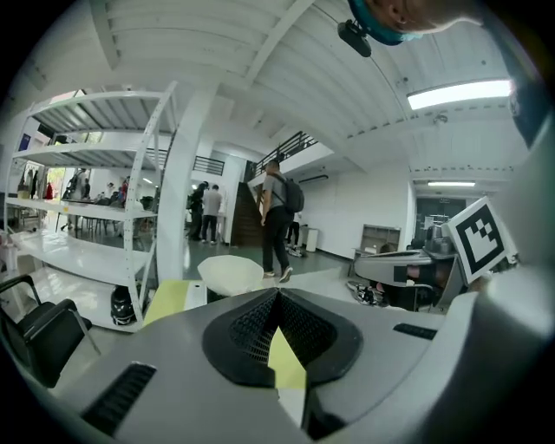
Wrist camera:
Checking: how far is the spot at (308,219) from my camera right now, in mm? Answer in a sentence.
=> The spot at (308,219) lies at roughly 4392mm from the camera.
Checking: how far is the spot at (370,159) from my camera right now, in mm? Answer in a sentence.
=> The spot at (370,159) lies at roughly 2508mm from the camera.
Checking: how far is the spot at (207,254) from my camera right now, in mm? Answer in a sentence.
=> The spot at (207,254) lies at roughly 2381mm from the camera.
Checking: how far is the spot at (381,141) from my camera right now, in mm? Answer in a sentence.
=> The spot at (381,141) lies at roughly 1859mm from the camera.
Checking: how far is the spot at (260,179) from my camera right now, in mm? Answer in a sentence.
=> The spot at (260,179) lies at roughly 5452mm from the camera.
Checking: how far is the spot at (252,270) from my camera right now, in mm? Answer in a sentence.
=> The spot at (252,270) lies at roughly 686mm from the camera.
